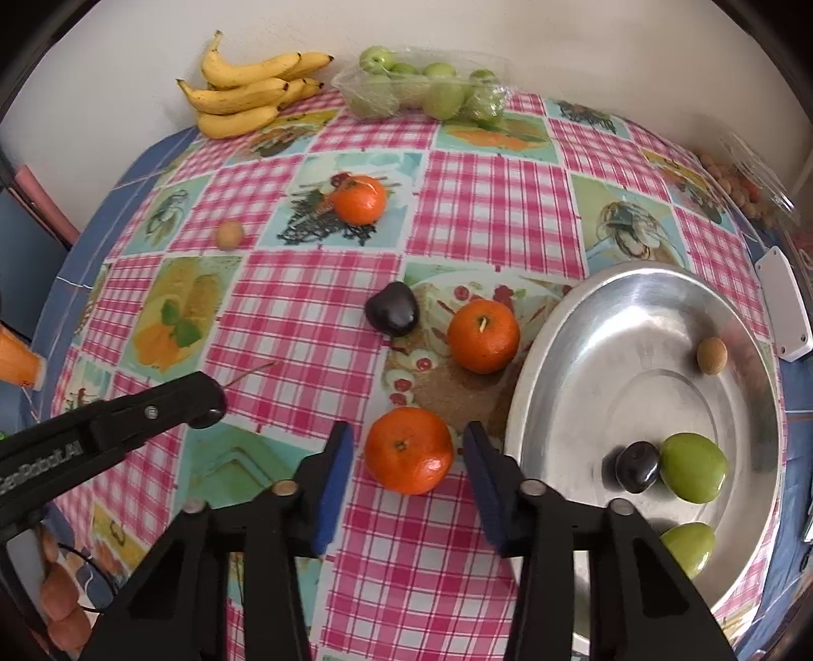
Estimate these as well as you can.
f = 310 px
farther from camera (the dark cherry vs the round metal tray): the round metal tray
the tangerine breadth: 4 cm
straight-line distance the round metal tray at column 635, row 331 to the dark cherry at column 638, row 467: 9 cm
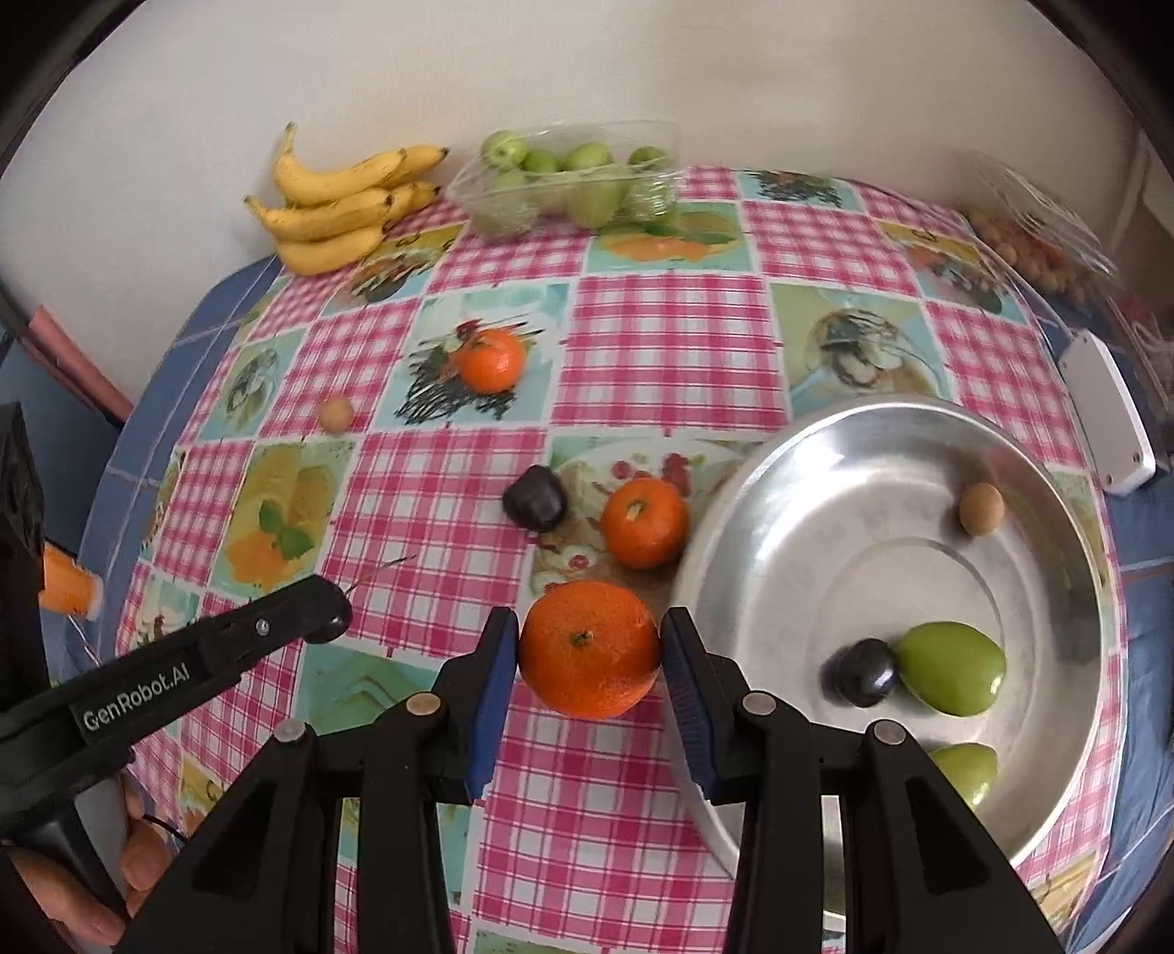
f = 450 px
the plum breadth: 3 cm
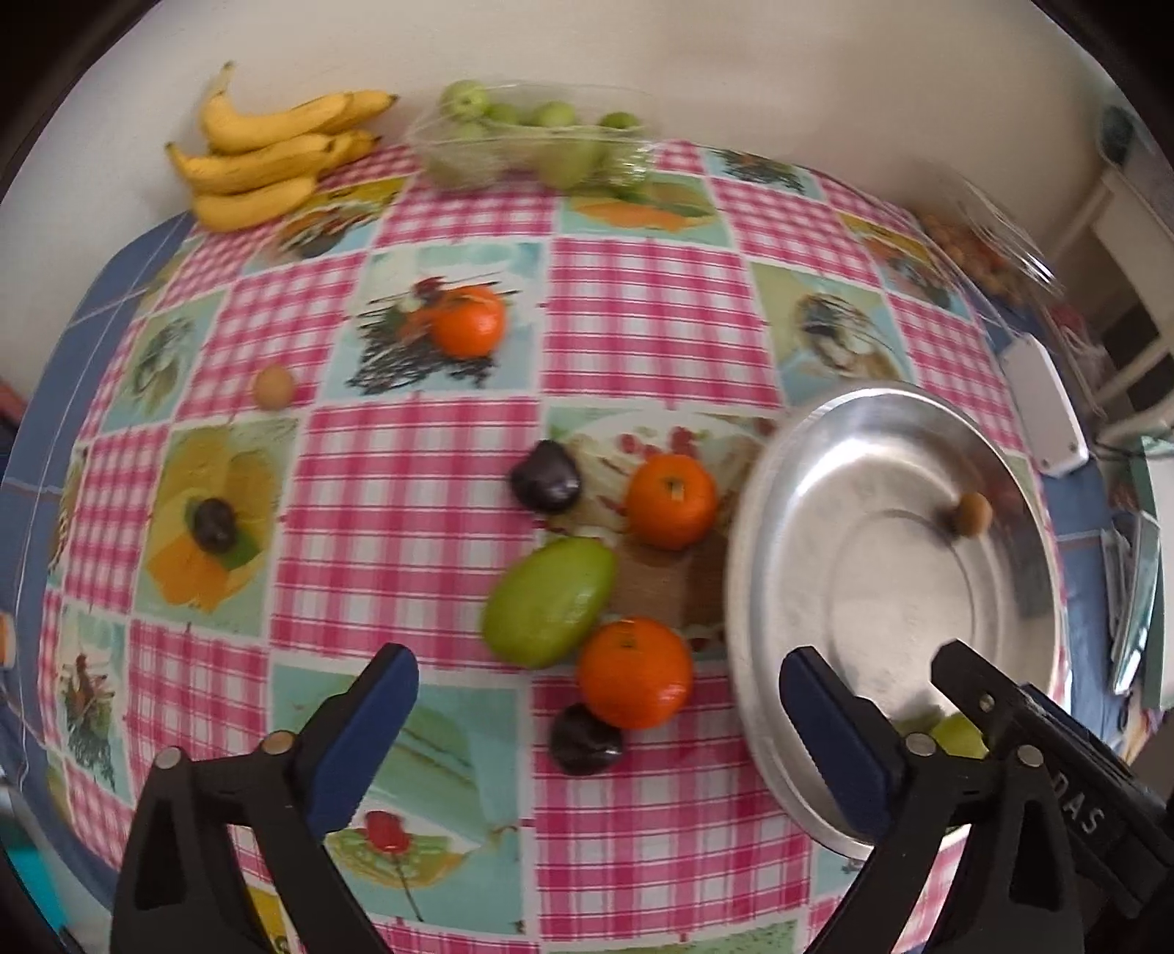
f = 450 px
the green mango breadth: 4 cm
